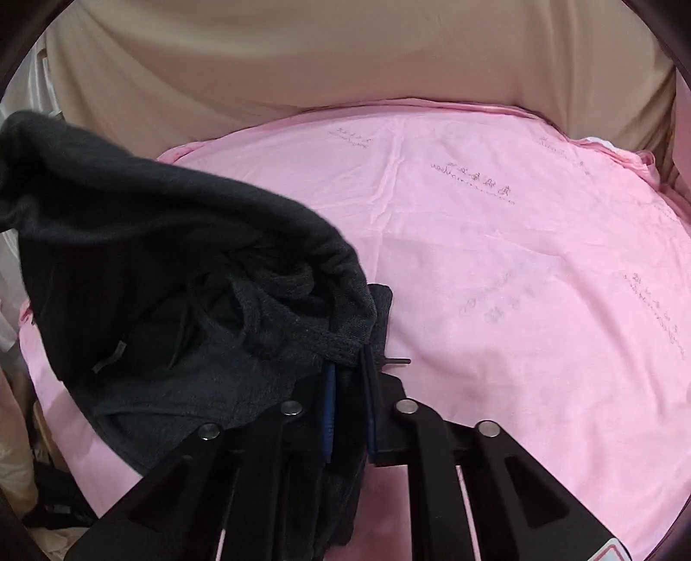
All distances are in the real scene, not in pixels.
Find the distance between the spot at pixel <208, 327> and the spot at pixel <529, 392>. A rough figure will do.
~18 centimeters

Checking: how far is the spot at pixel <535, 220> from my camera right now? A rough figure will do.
~17 centimeters

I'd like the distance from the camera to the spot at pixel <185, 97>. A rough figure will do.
~35 centimeters

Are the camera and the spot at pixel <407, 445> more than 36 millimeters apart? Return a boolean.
True

